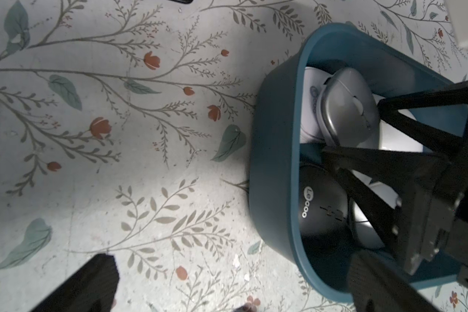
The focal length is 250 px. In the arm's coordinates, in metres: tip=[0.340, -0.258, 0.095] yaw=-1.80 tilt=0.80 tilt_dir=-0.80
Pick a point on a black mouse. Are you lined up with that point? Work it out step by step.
Black mouse: pixel (325, 209)
Spot straight below the gripper: (170, 226)
Error right in the image ≈ 0.108 m
Error up in the image ≈ 0.007 m
Image right, in the arm's axes = (cos(yaw), sin(yaw)) = (cos(-1.80), sin(-1.80)) = (-0.227, -0.974)
Image up, in the arm's axes = (-sin(yaw), cos(yaw)) = (0.974, -0.227)
Move = error right × image right + error up × image up = 0.108 × (-0.227, -0.974) + 0.007 × (0.974, -0.227) = (-0.018, -0.107) m
Goal = tip + move = (0.340, -0.258) + (-0.018, -0.107) = (0.322, -0.365) m
Length of the move = √((-0.018)² + (-0.107)²) = 0.109 m
Lined up (within 0.02 m)? 0.109 ≥ 0.02, so no
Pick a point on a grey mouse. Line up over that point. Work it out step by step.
Grey mouse: pixel (349, 101)
Spot straight below the gripper: (170, 226)
Error right in the image ≈ 0.126 m
Error up in the image ≈ 0.083 m
Image right, in the arm's axes = (cos(yaw), sin(yaw)) = (cos(-1.80), sin(-1.80)) = (-0.227, -0.974)
Image up, in the arm's axes = (-sin(yaw), cos(yaw)) = (0.974, -0.227)
Move = error right × image right + error up × image up = 0.126 × (-0.227, -0.974) + 0.083 × (0.974, -0.227) = (0.052, -0.142) m
Goal = tip + move = (0.340, -0.258) + (0.052, -0.142) = (0.392, -0.400) m
Length of the move = √(0.052² + (-0.142)²) = 0.151 m
Lined up to begin with (within 0.02 m)? 0.151 ≥ 0.02, so no
